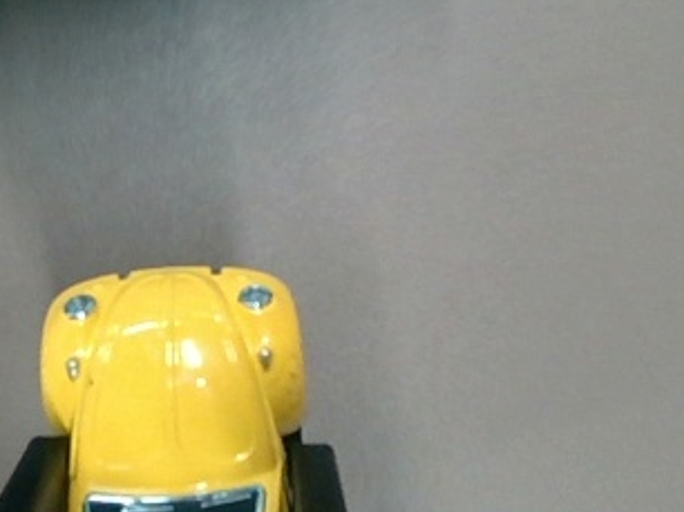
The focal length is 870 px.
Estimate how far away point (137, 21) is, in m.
0.221
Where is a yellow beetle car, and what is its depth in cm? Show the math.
Location: (171, 365)
Endpoints: (70, 495), (289, 495)
Span in the image = 289 - 70 = 219 px
Physical span ~ 3.7 cm
Depth = focal length * physical span / span in the image = 870 * 3.7 / 219 = 14.7 cm
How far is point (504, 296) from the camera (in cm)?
22.9
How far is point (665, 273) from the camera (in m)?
0.230
